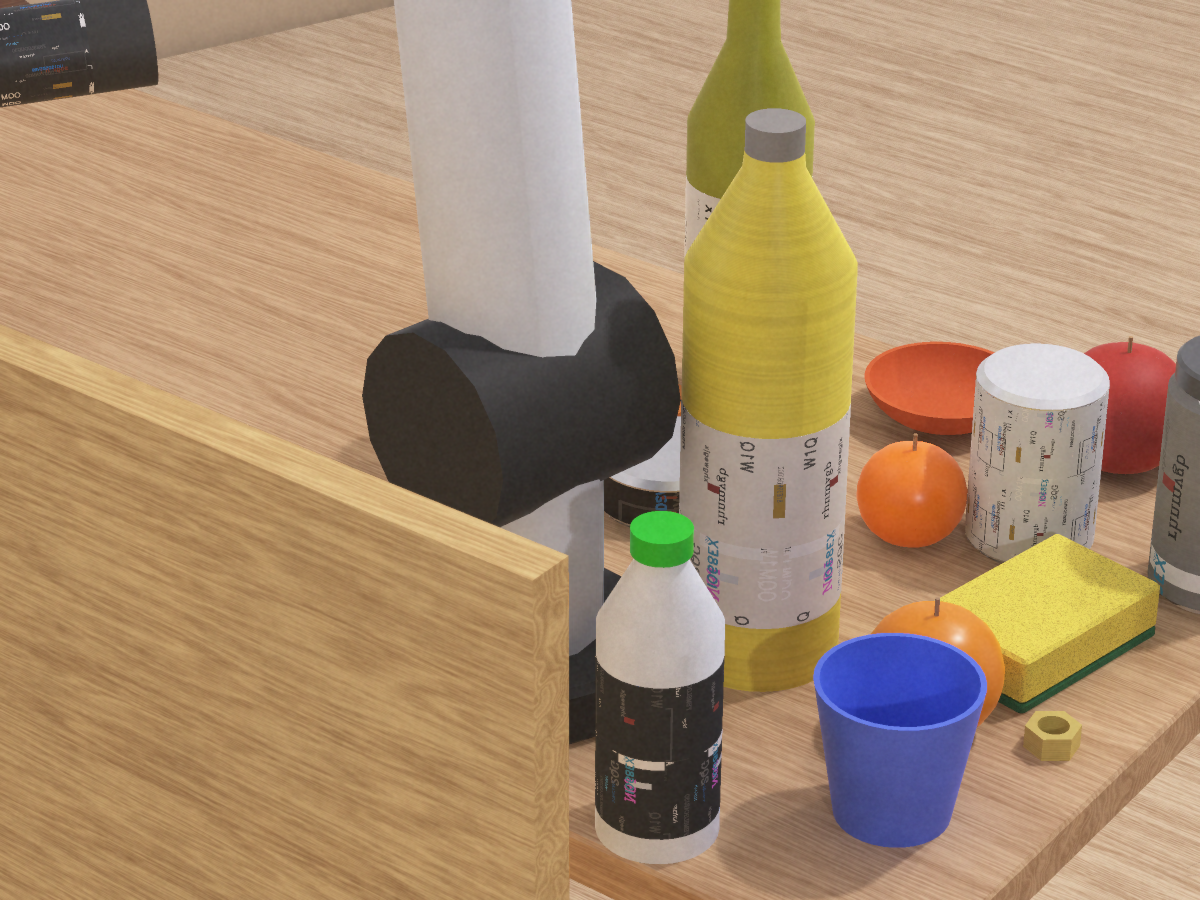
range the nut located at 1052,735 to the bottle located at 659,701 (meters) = 0.24
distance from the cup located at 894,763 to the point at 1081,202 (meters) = 2.40
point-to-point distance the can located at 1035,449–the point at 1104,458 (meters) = 0.12
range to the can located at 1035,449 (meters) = 1.68
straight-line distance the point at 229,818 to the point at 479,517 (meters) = 0.34
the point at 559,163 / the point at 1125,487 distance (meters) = 0.50
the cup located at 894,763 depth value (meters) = 1.46
